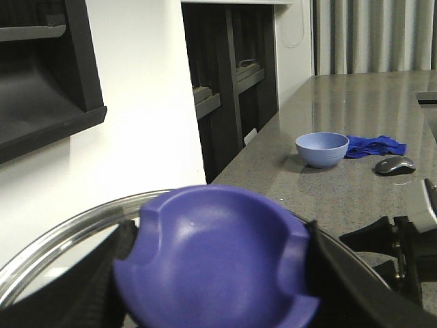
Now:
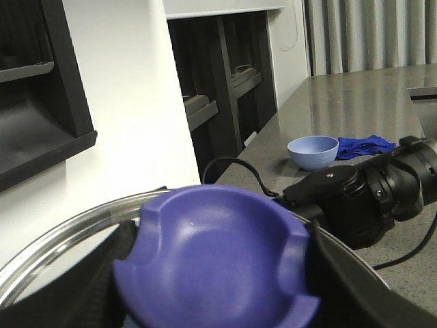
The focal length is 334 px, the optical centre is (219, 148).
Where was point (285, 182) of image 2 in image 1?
[291, 178]
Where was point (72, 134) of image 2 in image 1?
[81, 108]
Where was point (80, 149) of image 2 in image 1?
[89, 125]
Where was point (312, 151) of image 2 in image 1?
[322, 147]
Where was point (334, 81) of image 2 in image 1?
[338, 82]
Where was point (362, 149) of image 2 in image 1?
[371, 148]
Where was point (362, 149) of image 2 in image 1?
[372, 149]
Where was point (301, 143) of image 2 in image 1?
[310, 138]
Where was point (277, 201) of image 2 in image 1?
moved
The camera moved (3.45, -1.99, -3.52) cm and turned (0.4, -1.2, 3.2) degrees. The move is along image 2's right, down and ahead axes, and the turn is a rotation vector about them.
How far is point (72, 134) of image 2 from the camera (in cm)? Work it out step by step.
In image 1: (81, 108)
Lens distortion: small
Without the rotation = (81, 108) rotated by (-0.4, 1.2, -3.2) degrees = (87, 118)
Disparity in y = 118 − 134 = -16 px
Pixels from centre = 118 − 148 = -30 px
Depth = (focal length × move down − pixels from centre × move ahead) ÷ disparity = (334 × (-1.99) − (-30) × (-3.52)) ÷ (-16) = (-664.66 − 105.6) ÷ (-16) = -770.26 ÷ (-16) = 48.1 cm
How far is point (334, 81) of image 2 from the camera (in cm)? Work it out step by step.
In image 1: (338, 82)
Lens distortion: small
Without the rotation = (338, 82) rotated by (-0.4, 1.2, -3.2) degrees = (342, 77)
Disparity in x = 342 − 334 = 8 px, too small to triangulate
Estimated depth ≈ 207.8 cm
